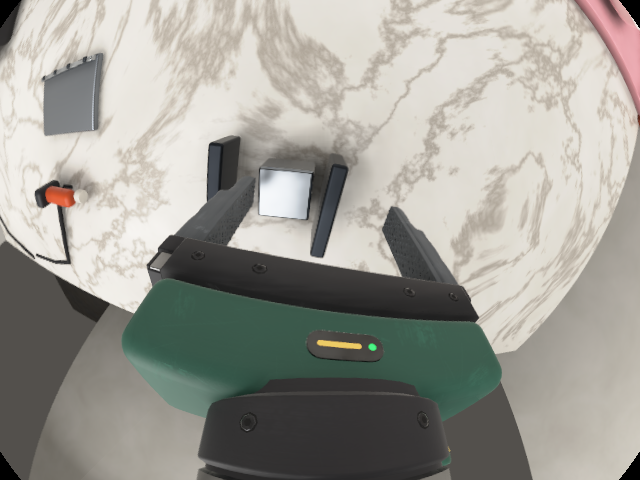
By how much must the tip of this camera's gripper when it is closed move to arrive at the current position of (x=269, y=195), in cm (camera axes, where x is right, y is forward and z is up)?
(-4.8, 2.3, 1.2)

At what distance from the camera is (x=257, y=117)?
203 mm

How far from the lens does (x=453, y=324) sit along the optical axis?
63 millimetres

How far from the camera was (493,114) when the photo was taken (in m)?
0.188

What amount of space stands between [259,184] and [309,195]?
47mm

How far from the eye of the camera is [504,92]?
17.1cm

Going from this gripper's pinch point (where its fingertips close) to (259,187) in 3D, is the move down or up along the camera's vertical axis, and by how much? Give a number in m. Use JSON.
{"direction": "up", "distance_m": 0.019}

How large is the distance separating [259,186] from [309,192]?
4.6cm

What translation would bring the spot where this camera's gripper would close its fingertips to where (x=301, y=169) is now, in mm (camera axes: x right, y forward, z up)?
(-18, 13, 33)

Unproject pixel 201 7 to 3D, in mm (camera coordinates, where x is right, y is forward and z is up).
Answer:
(-123, 128, 242)

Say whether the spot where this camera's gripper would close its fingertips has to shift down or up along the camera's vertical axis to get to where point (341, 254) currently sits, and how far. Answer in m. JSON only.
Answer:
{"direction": "down", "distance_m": 0.047}

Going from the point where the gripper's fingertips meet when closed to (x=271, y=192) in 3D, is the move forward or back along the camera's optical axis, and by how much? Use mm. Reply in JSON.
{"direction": "forward", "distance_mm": 22}

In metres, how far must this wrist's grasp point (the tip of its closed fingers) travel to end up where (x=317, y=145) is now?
0.076

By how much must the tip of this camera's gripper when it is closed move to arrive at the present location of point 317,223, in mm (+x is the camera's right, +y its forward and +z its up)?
(-4, 16, -15)

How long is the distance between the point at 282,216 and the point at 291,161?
56 millimetres

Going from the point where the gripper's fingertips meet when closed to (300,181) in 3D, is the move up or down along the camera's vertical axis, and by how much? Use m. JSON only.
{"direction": "up", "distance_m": 0.023}

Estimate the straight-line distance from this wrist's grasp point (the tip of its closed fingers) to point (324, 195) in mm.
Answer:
8

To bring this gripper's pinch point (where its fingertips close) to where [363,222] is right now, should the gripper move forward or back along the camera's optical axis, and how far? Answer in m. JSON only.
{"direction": "forward", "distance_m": 0.083}

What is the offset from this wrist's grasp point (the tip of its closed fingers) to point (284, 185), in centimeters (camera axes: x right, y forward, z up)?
(-3.3, 1.8, 2.0)

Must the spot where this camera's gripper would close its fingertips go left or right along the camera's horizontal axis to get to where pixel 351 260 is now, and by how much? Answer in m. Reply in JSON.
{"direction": "right", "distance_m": 0.039}
